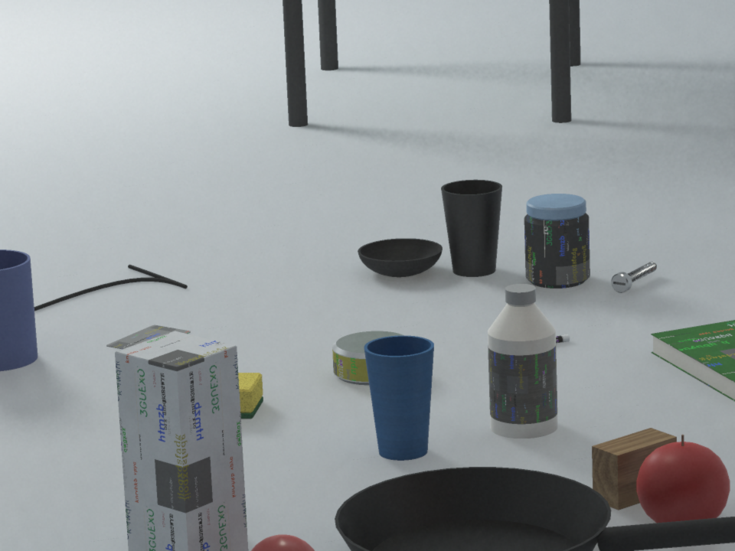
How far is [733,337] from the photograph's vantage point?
3.01 metres

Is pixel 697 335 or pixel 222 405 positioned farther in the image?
pixel 697 335

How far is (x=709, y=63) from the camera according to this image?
14.491 ft

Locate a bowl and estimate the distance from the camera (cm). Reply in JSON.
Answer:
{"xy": [400, 256], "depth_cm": 340.6}

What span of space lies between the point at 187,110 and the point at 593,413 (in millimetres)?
1523

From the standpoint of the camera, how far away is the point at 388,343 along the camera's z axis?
2771 millimetres

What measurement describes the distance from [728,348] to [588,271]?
1.157ft

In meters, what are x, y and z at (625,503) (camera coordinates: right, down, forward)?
(0.235, 0.207, 2.603)

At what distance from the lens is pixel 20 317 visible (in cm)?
306.8

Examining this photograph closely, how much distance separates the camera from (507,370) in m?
2.78

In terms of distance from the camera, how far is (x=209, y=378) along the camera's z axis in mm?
2399

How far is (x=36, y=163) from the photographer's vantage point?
13.022 ft

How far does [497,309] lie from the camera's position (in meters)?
3.21

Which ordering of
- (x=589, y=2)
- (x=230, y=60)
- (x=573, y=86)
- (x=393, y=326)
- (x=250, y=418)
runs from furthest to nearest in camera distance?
1. (x=589, y=2)
2. (x=230, y=60)
3. (x=573, y=86)
4. (x=393, y=326)
5. (x=250, y=418)

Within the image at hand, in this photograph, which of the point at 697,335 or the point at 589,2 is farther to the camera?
the point at 589,2

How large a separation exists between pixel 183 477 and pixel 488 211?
998 mm

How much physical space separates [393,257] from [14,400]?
607 millimetres

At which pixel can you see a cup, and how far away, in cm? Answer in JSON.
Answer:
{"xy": [472, 225], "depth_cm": 331.7}

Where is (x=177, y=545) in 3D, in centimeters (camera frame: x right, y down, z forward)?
(-16.1, 22.9, 242.0)
